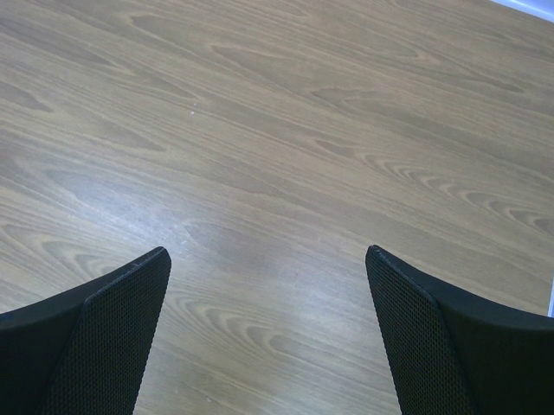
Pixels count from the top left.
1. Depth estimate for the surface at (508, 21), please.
roughly 44.8 cm
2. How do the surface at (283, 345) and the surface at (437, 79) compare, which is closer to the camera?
the surface at (283, 345)
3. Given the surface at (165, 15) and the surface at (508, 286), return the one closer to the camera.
the surface at (508, 286)
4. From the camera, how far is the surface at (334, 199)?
roughly 35.8 cm
